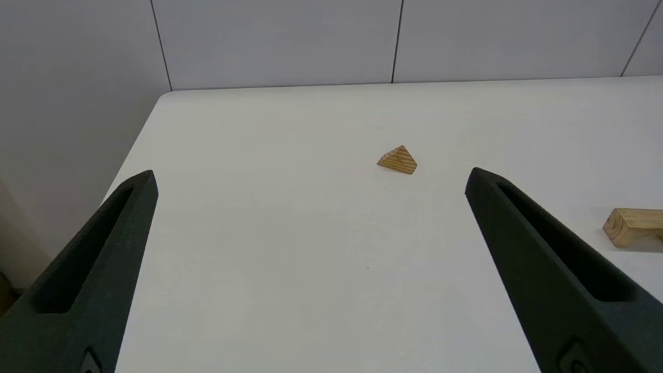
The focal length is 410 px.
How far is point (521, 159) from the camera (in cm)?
54.6
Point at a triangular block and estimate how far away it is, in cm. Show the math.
Pixel: (399, 161)
Endpoints: (385, 153), (416, 163)
Size in pixels = sqrt((416 - 385)^2 + (163 - 153)^2) = 33 px
Physical size: about 4.2 cm
Distance from the camera = focal length * physical size / size in pixels = 410 * 4.2 / 33 = 52.2 cm
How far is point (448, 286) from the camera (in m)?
0.393
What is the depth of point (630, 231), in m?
0.406
